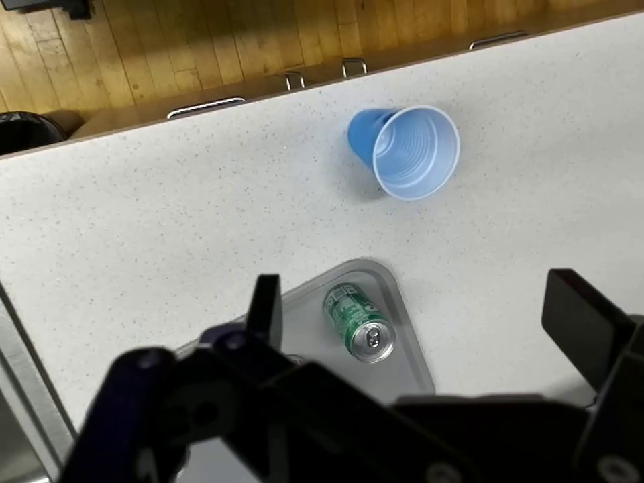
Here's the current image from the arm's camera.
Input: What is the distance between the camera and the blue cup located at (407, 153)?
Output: approx. 54.5 cm
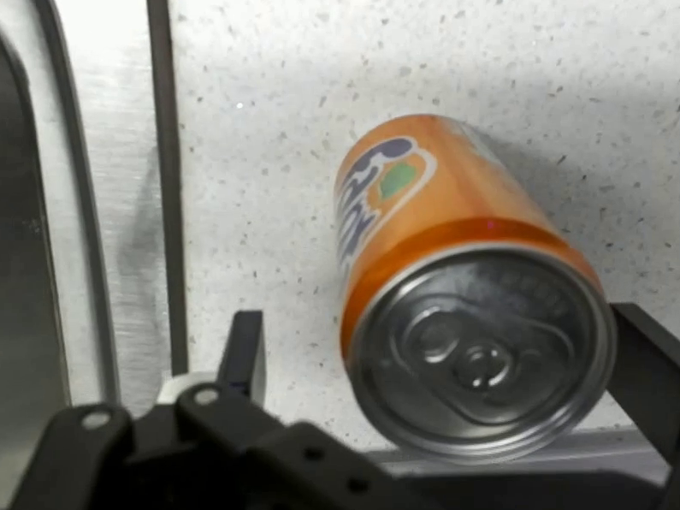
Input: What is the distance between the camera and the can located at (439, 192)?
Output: approx. 14.0 cm
